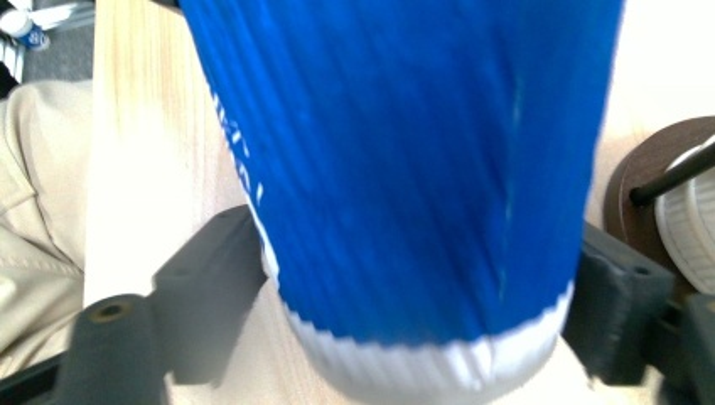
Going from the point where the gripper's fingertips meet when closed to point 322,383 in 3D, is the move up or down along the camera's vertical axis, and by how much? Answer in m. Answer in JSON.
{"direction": "down", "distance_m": 0.065}

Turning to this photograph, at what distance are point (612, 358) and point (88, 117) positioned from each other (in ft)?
1.16

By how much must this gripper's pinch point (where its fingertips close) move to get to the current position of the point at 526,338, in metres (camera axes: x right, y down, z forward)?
(0.018, 0.015, -0.055)

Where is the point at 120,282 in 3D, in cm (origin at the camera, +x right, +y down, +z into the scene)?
(-10.4, 3.6, 16.0)

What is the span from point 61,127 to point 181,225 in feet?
0.65

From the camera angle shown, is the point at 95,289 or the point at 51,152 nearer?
the point at 95,289

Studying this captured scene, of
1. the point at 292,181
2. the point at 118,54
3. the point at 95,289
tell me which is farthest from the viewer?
the point at 118,54

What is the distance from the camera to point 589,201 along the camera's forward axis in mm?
161

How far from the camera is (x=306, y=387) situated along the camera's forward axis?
14.2 centimetres

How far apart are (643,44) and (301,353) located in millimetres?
227

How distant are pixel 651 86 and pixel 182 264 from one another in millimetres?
221

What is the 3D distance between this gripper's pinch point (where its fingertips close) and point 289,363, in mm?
76

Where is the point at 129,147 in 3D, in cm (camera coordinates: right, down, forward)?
(-11.6, -2.8, 18.6)

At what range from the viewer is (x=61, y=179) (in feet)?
0.90

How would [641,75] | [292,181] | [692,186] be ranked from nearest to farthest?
[292,181] → [692,186] → [641,75]

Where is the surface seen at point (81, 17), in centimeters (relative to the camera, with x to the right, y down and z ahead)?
(-79.9, -53.5, 105.7)

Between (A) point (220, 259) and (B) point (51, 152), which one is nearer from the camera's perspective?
(A) point (220, 259)

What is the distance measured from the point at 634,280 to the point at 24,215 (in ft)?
1.16

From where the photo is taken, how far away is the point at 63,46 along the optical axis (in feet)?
3.38

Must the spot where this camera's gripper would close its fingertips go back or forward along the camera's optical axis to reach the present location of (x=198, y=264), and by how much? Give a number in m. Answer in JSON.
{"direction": "back", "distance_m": 0.040}

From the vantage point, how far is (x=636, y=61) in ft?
0.61

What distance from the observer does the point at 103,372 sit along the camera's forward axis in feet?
0.17

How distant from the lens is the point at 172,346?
2.70 inches

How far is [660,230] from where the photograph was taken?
0.14 m

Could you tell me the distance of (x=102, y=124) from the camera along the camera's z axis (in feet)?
0.63

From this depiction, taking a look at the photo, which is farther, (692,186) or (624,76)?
(624,76)
